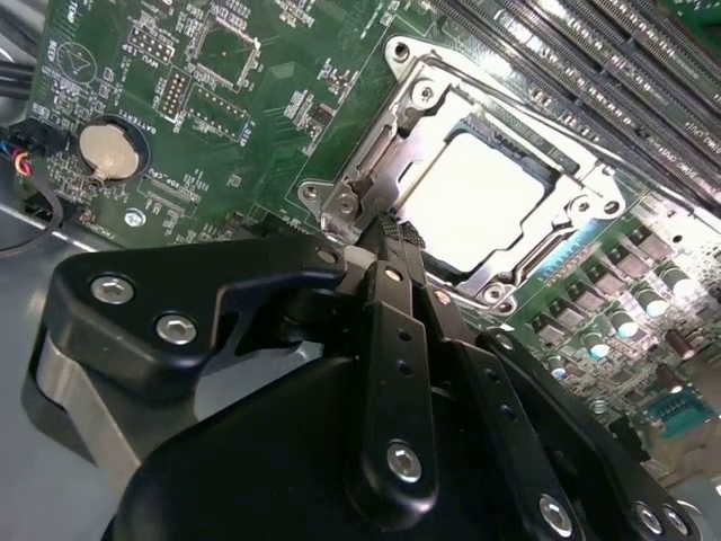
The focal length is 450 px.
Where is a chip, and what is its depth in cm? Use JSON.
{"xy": [479, 204], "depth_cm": 15.4}
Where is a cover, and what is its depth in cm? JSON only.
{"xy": [586, 204], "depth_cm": 15.6}
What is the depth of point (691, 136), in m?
0.144
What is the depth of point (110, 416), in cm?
6.4
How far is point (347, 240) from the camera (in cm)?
16.8
